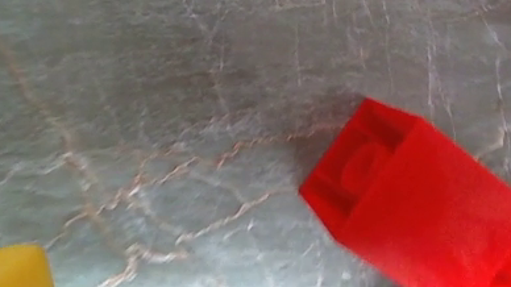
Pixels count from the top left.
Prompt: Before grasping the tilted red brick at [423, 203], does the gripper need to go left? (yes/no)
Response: No.

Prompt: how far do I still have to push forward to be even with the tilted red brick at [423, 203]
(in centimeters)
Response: 1.9 cm.

